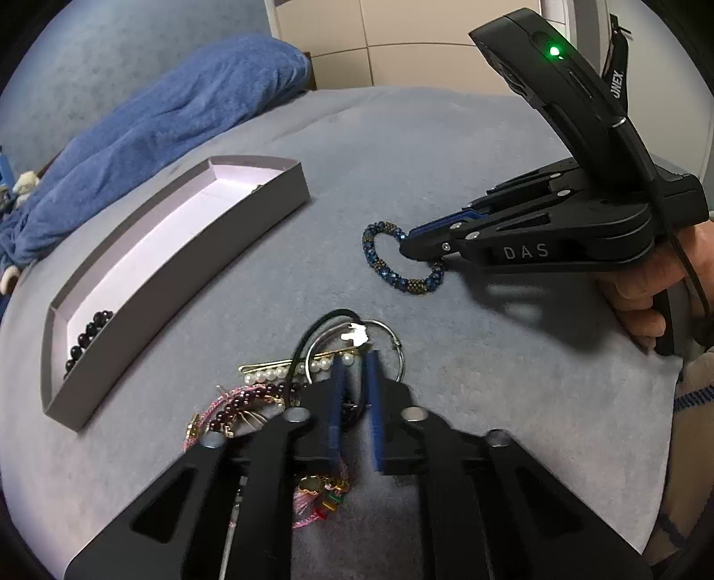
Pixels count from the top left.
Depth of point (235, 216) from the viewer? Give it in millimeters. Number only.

177

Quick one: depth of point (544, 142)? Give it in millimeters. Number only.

291

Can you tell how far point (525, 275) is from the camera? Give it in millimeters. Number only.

143

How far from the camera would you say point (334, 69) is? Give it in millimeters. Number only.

1258

